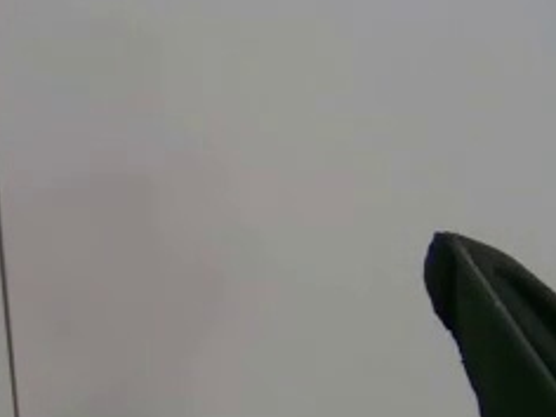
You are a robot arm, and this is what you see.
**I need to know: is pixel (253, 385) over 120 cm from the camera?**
No

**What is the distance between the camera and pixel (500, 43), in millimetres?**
425 mm

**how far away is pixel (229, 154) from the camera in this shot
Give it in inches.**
15.9 in

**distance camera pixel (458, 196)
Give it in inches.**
18.4 in

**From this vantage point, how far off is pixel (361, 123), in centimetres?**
42.1 cm

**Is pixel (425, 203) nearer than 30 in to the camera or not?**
Yes

